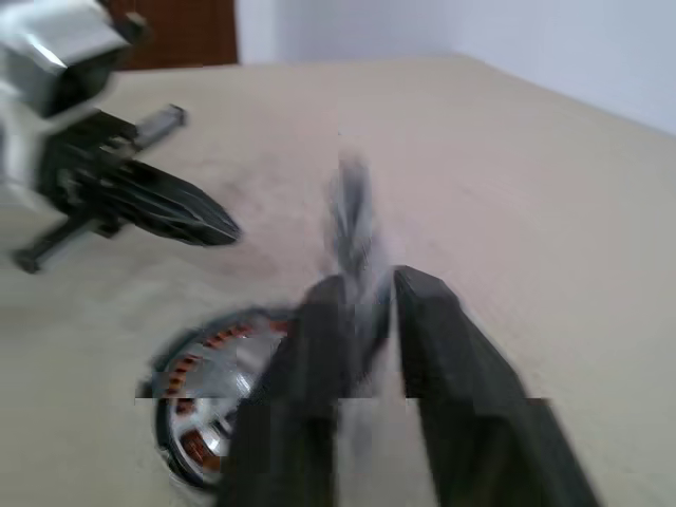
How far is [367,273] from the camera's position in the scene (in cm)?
9.7

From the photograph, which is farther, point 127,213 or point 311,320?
point 127,213

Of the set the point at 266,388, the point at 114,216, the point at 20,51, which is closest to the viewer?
the point at 266,388

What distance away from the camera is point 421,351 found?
0.237 ft

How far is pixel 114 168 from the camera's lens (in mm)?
203

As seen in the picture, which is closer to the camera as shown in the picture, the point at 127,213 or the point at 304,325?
the point at 304,325

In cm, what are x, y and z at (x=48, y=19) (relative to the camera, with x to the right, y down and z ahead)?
(-11.2, -9.1, 15.9)

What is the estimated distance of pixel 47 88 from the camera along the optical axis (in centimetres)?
16.4

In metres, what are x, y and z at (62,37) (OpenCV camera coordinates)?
(-0.107, -0.085, 0.160)

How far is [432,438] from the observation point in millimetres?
72

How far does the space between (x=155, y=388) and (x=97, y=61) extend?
0.465 feet

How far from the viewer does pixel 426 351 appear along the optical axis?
7.0 cm

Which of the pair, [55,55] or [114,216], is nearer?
[55,55]

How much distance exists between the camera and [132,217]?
0.694 feet

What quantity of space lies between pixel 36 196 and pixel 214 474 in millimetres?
168

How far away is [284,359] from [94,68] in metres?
0.176

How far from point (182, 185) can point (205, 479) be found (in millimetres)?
140

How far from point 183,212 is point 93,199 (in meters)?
0.048

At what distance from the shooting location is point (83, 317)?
0.240m

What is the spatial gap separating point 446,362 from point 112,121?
212mm

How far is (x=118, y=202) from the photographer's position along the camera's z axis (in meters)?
0.206

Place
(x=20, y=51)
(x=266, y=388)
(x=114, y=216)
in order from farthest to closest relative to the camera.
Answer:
(x=114, y=216) > (x=20, y=51) > (x=266, y=388)

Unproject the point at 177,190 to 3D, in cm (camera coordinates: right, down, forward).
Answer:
(-8.1, -3.2, 21.3)
